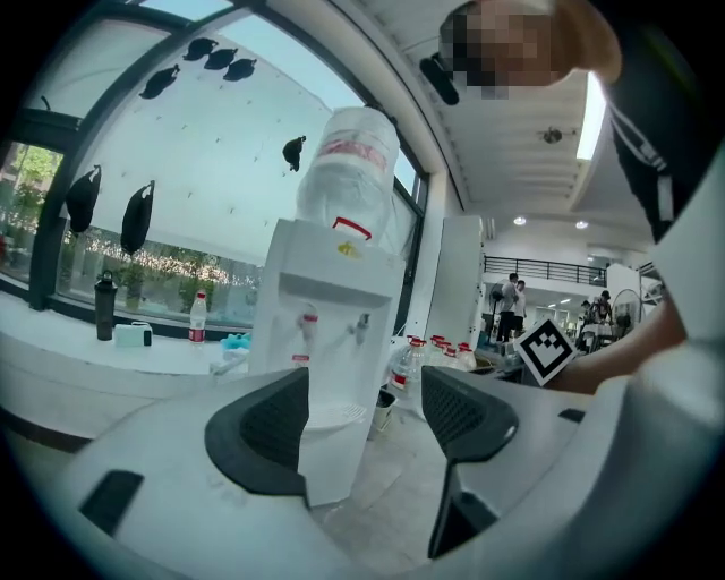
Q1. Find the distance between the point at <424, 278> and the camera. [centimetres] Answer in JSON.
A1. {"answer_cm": 185.8}

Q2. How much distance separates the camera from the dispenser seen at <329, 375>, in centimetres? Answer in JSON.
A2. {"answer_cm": 35.6}

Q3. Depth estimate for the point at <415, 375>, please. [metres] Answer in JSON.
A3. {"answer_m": 1.064}

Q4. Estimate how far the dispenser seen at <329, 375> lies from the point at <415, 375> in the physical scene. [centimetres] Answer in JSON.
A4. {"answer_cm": 91.0}

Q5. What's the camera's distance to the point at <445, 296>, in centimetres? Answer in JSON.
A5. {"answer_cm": 169.0}

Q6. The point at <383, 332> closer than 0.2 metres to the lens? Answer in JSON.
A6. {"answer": false}

